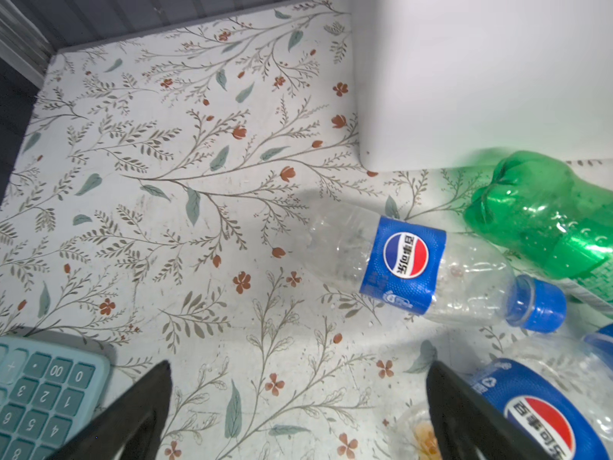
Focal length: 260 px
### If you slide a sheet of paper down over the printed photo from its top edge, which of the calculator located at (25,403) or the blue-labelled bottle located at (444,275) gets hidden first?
The blue-labelled bottle.

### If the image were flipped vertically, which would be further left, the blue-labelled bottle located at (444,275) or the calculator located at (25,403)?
The calculator.

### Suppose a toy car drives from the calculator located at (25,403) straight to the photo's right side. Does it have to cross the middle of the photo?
Yes.

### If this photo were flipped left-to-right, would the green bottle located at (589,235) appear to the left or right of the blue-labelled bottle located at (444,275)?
Left.

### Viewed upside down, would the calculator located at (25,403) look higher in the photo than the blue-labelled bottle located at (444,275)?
Yes.

